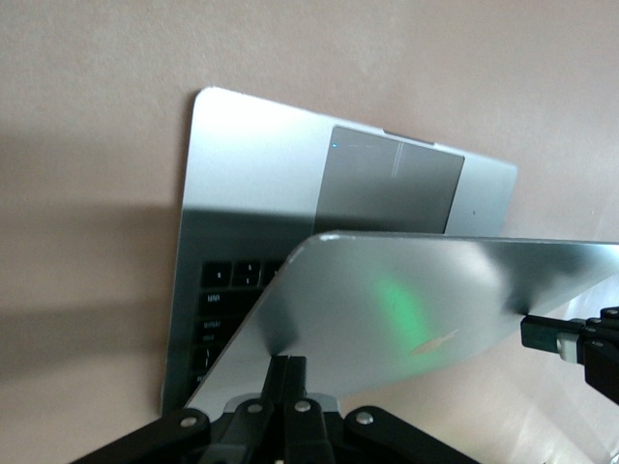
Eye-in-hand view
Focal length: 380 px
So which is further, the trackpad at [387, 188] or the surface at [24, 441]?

I'd go with the trackpad at [387, 188].

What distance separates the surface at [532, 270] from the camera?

It's 22 centimeters away.

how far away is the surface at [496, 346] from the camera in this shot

46 centimeters or so.

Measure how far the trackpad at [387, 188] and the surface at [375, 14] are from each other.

Estimated: 11 centimeters.

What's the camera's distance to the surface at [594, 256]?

26 centimeters from the camera.

